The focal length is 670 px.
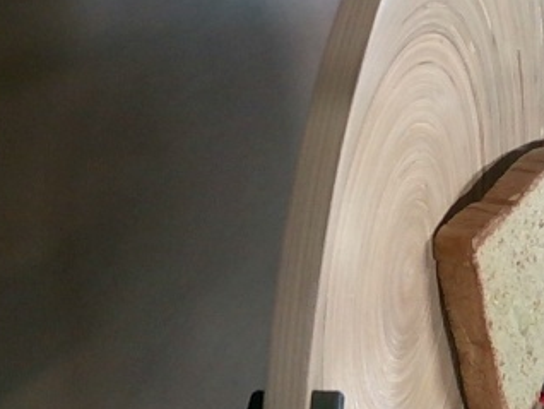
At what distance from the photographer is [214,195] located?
28.1 centimetres

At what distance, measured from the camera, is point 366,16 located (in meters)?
0.13

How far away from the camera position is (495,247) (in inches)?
10.59

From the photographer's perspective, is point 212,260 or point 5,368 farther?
point 212,260

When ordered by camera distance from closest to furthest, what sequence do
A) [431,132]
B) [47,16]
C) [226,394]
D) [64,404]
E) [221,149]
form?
[47,16] → [64,404] → [431,132] → [221,149] → [226,394]

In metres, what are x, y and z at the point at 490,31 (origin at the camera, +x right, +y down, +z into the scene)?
(0.090, -0.072, 0.265)

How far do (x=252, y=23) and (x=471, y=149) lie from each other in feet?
0.36

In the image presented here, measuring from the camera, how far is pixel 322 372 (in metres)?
0.18

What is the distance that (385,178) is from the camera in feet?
0.69

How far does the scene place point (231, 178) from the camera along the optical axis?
0.960 ft

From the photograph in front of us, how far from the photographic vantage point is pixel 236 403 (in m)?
0.33

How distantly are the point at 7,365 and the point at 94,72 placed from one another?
88 millimetres

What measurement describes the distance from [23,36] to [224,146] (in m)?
0.11

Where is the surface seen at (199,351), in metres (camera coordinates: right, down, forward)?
(-0.030, 0.063, 0.291)

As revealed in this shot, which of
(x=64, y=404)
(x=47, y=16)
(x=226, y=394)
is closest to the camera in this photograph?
(x=47, y=16)

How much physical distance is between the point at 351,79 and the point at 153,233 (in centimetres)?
14.2

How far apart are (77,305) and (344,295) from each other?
0.09 meters

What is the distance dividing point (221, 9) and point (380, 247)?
0.12 metres

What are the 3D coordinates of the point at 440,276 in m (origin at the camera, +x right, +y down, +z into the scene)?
(0.070, 0.030, 0.272)

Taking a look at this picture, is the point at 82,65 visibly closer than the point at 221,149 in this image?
Yes

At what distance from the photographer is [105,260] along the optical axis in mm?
227

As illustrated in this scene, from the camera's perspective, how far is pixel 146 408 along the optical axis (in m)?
0.26

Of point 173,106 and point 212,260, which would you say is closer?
point 173,106
